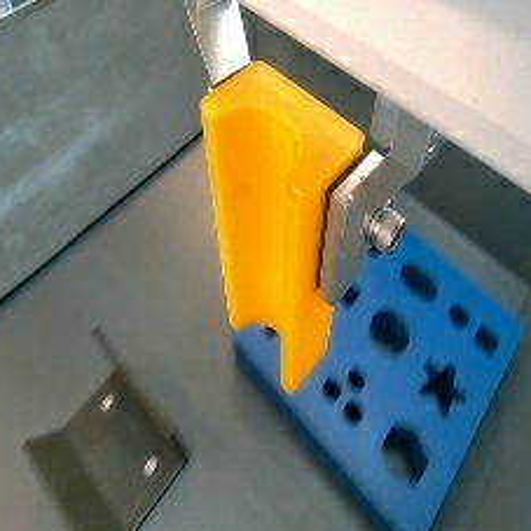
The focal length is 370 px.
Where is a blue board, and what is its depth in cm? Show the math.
Location: (417, 354)
Edges: (316, 451), (494, 300)
Apparent size = √((494 - 316)² + (451 - 300)²) = 233 px
True size ≈ 24.1 cm
Distance = focal length · true size / apparent size = 370 · 24.1 / 233 = 38.3 cm
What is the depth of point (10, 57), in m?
0.454
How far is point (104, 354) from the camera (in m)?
0.434
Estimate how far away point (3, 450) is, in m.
0.387
